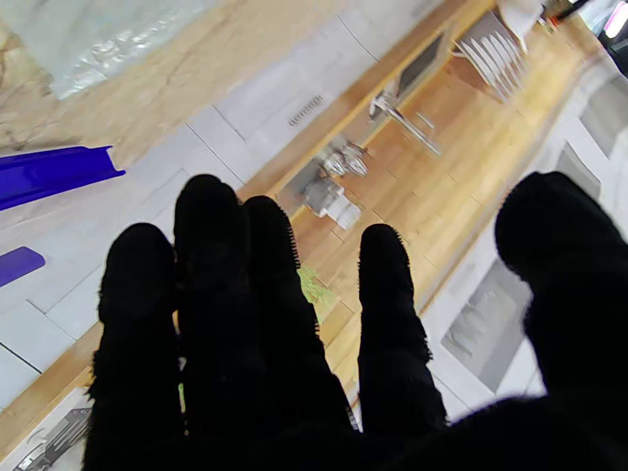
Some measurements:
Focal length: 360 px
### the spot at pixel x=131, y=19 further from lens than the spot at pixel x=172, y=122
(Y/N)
N

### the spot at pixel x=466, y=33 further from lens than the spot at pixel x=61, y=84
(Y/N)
Y

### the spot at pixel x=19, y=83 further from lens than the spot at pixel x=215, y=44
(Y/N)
N

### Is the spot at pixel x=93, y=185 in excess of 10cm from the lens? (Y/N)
Y

